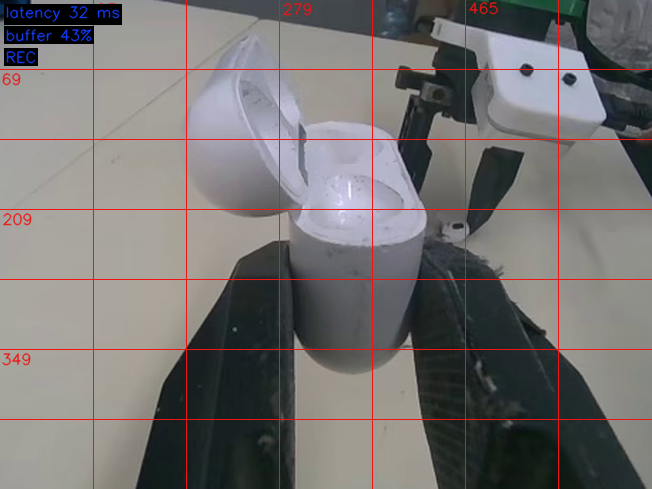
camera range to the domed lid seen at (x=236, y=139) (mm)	75
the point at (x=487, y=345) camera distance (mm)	66
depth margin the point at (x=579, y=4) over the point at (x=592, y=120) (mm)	43
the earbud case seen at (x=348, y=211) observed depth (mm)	82
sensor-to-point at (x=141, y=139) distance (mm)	387
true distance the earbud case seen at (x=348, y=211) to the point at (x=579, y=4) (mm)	251
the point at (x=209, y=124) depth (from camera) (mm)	75
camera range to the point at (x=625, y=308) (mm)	309
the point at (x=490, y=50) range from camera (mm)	241
